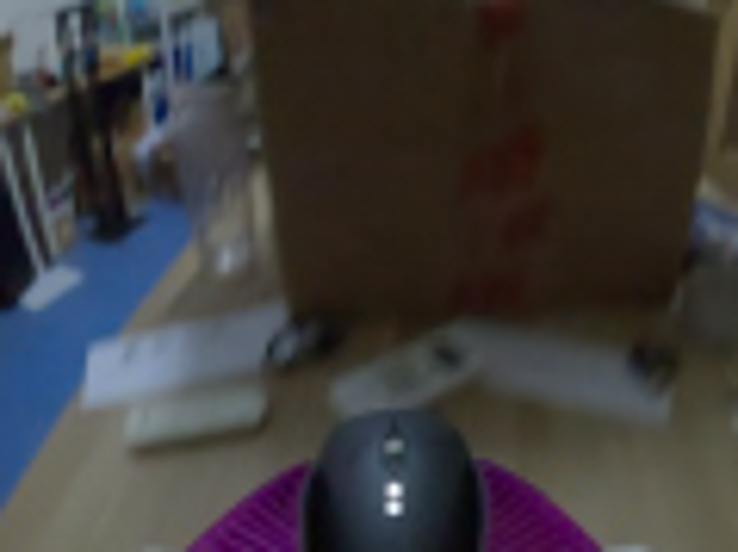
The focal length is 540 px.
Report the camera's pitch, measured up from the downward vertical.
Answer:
58°
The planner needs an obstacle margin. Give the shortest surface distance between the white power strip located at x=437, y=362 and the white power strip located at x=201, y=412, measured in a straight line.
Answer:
0.052 m
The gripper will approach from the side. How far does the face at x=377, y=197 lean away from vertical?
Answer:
0°
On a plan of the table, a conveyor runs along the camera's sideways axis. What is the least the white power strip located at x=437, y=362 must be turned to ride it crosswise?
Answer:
60°
